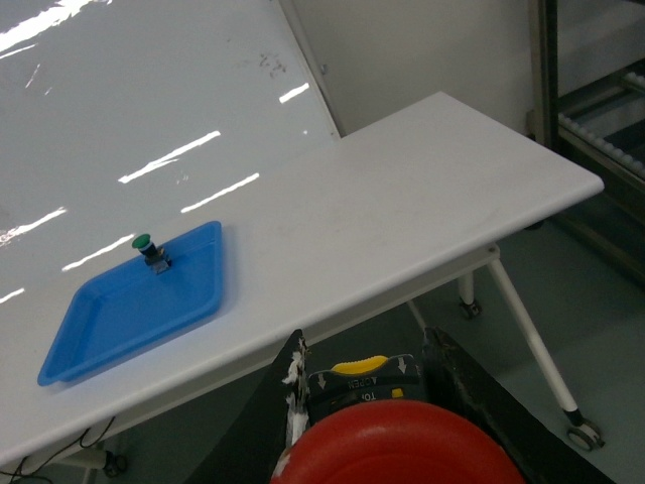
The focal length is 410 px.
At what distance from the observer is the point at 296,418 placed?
0.249 feet

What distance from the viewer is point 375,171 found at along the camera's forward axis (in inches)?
30.54

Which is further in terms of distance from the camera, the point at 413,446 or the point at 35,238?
the point at 35,238

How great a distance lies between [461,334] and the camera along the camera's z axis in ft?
4.23

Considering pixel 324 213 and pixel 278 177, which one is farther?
pixel 278 177

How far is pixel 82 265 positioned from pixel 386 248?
76.8 cm

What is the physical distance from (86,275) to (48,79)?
1.405 feet

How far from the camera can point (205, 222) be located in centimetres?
88.1

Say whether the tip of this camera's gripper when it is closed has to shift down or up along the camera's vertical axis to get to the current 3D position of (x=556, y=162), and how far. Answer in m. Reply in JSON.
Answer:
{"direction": "up", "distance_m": 0.160}

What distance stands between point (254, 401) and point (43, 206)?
1.10m

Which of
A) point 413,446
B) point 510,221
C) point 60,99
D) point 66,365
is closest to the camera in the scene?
point 413,446

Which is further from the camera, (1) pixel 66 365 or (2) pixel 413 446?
(1) pixel 66 365

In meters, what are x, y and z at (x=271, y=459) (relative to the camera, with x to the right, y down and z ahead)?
(-0.009, 0.031, 0.061)

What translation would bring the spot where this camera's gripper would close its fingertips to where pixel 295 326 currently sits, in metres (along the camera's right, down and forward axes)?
(-0.060, 0.078, 0.463)

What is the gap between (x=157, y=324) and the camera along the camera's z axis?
669 mm

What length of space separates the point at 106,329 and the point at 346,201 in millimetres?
484

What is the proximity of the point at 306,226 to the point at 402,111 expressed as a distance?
388 mm

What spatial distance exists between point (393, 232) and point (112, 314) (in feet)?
1.74

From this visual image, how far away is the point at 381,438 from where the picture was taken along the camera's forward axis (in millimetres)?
64

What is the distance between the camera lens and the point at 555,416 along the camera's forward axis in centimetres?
102.3

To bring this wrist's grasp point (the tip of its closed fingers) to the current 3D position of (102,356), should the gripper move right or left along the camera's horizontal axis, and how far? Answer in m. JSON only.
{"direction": "left", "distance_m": 0.358}

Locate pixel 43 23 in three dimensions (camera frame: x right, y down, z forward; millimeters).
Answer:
(-588, -469, 821)

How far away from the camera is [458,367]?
7.9 centimetres

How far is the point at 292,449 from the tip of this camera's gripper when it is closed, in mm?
36

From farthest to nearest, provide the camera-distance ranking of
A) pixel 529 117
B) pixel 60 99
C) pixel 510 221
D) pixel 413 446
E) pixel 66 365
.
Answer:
pixel 529 117 → pixel 60 99 → pixel 66 365 → pixel 510 221 → pixel 413 446

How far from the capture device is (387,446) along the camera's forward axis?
0.06 metres

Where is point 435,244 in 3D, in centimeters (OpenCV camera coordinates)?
(14.5, -1.3, 57.5)
